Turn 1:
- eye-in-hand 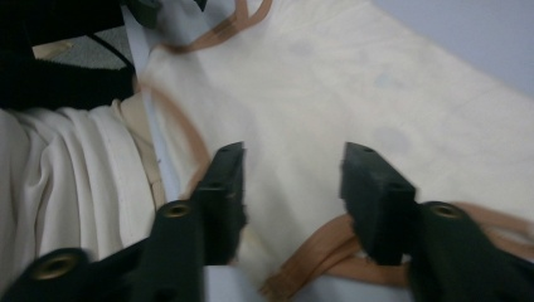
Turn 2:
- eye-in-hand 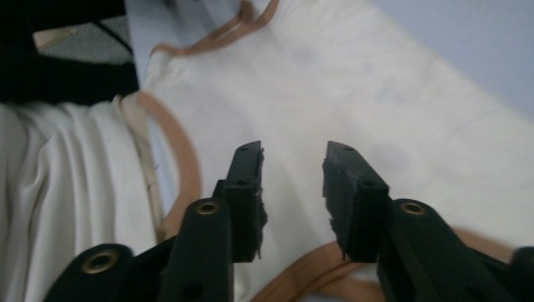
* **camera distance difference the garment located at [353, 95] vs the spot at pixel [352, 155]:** 11.2 centimeters
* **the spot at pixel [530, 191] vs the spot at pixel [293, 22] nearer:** The spot at pixel [530, 191]
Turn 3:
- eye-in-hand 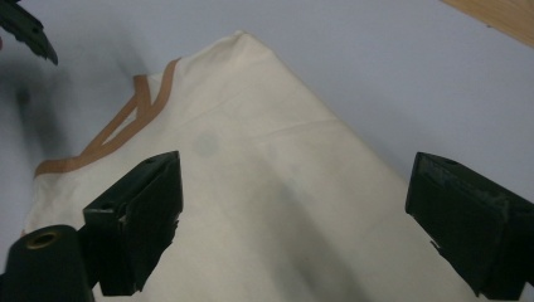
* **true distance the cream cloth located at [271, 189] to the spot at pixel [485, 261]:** 12.6 centimeters
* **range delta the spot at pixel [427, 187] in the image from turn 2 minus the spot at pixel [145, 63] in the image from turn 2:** -8.0 centimeters
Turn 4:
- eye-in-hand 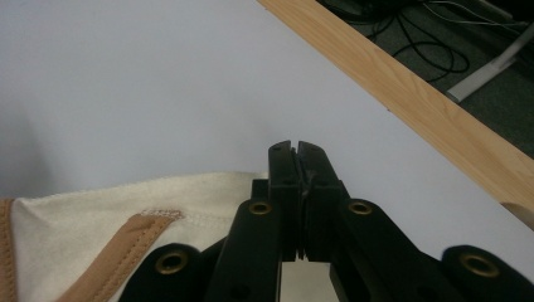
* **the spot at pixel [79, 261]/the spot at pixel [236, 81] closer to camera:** The spot at pixel [79, 261]
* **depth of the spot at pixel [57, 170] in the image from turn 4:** 20.9 centimeters
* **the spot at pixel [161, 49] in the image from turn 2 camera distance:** 24.4 centimeters
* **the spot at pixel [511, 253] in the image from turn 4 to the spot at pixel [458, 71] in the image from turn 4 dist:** 143.5 centimeters
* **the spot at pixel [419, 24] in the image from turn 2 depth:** 24.9 centimeters
